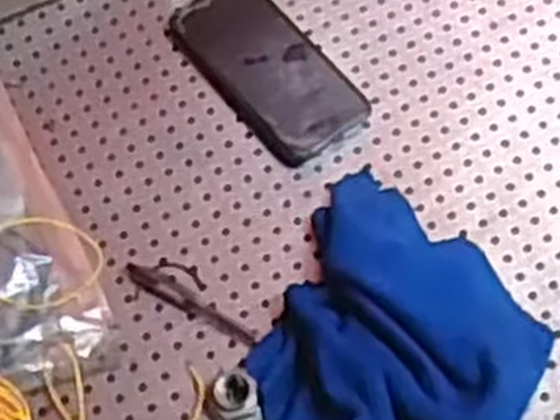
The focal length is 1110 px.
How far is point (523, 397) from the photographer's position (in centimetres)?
71.6

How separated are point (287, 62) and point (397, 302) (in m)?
0.248

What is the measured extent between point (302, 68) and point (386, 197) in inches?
5.56

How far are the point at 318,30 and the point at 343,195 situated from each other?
16.6 centimetres

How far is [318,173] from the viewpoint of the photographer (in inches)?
32.76

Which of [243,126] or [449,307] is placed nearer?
[449,307]

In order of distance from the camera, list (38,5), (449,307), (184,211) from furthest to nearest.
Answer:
(38,5) > (184,211) > (449,307)

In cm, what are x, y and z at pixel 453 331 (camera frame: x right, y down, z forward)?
(11.2, 7.8, 71.7)

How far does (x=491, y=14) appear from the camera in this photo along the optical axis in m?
0.904

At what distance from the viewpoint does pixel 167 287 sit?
79.2 cm

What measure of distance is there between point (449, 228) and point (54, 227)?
28.6 cm

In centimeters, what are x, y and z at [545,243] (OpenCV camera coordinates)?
(18.9, 2.4, 79.4)

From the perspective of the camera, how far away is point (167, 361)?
763 millimetres

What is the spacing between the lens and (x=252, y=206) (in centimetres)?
82.5

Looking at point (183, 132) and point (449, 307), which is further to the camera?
point (183, 132)

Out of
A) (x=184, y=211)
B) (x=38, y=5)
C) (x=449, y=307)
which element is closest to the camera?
(x=449, y=307)

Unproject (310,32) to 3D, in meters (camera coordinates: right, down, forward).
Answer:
(0.025, -0.143, 0.896)

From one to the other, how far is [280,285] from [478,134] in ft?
0.639

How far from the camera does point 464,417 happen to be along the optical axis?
697mm

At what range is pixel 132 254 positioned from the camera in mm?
805

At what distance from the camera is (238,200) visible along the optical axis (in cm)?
82.8

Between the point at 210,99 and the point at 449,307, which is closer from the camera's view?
the point at 449,307

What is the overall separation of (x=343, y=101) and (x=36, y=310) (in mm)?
280
